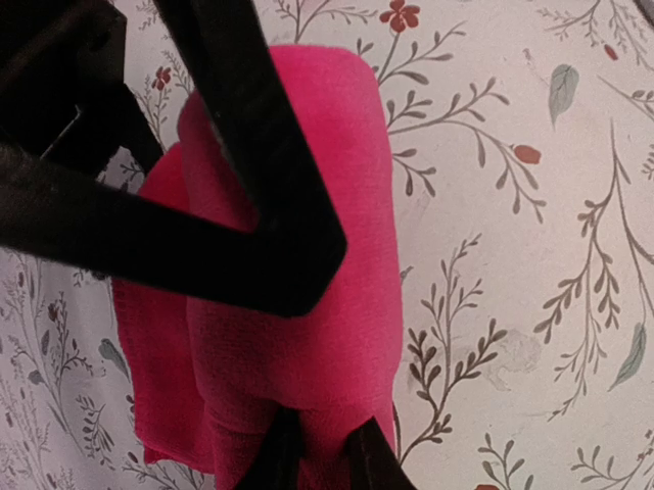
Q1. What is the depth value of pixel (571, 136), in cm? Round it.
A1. Roughly 10 centimeters

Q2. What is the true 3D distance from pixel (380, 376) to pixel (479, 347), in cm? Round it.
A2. Roughly 5 centimeters

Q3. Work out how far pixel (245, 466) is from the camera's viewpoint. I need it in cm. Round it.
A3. Roughly 9 centimeters

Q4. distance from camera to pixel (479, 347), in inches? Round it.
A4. Roughly 4 inches

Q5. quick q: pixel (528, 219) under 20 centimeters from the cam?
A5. Yes

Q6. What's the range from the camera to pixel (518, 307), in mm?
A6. Roughly 108 millimeters

